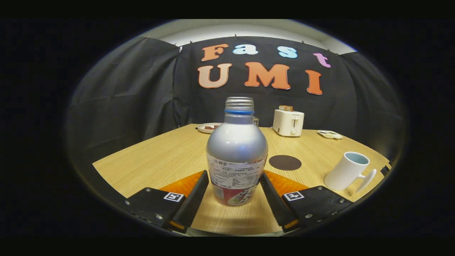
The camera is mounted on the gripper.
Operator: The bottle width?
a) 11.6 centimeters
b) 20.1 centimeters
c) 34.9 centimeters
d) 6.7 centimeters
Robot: d
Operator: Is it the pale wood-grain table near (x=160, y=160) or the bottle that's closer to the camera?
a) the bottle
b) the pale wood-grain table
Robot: a
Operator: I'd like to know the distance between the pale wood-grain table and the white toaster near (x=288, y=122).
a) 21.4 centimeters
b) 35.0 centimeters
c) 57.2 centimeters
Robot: c
